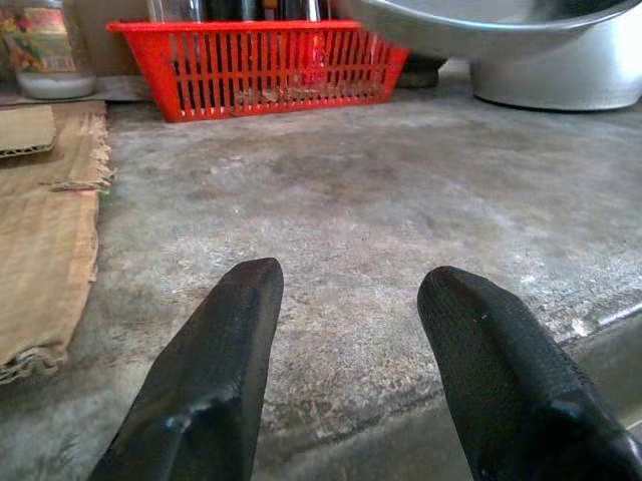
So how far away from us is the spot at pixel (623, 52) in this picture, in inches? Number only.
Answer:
14.6
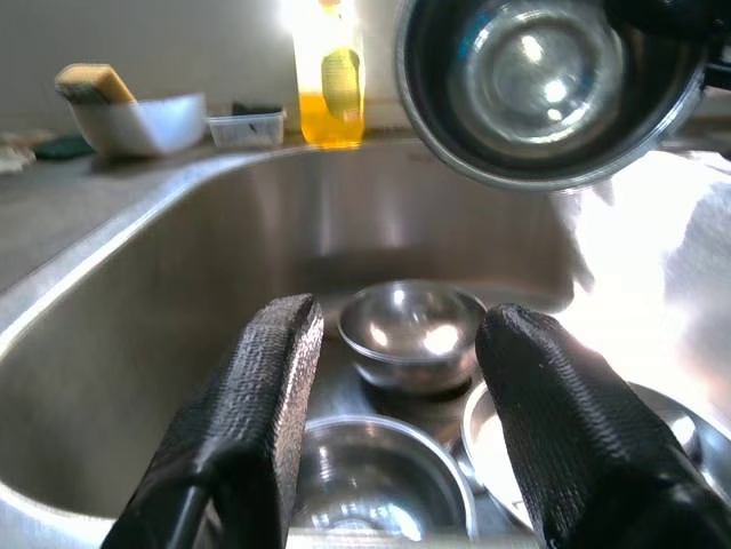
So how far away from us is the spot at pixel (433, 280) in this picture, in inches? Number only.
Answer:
21.2
